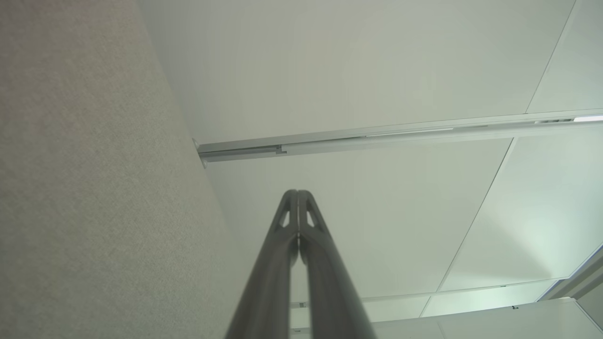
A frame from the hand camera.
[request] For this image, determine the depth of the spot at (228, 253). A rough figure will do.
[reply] ~51 centimetres.
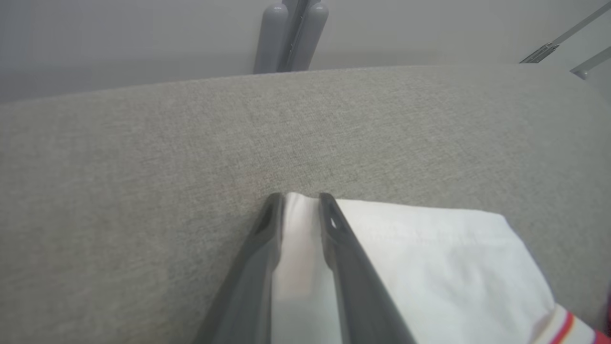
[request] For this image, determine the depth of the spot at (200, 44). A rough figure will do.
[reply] ~30 centimetres.
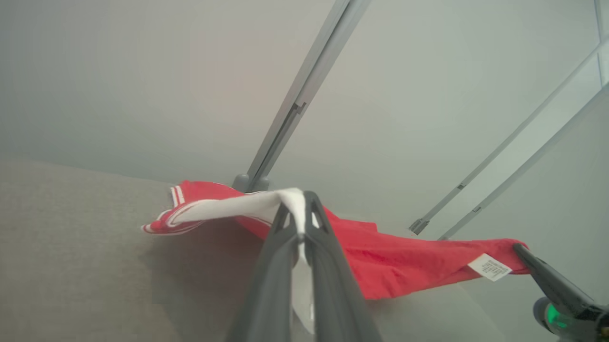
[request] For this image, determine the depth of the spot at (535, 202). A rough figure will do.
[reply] ~90 centimetres.
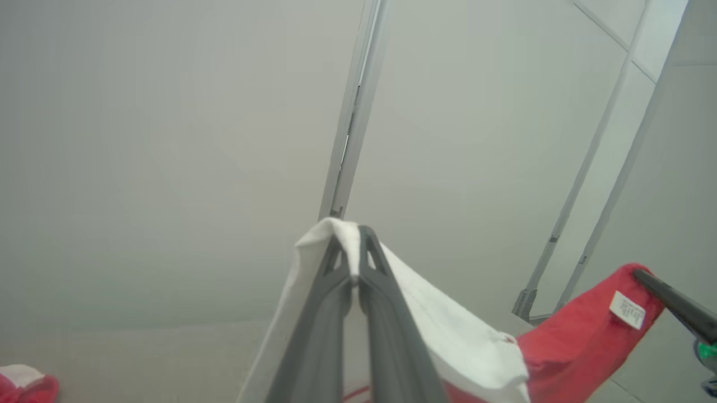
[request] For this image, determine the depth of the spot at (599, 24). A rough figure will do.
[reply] ~85 centimetres.
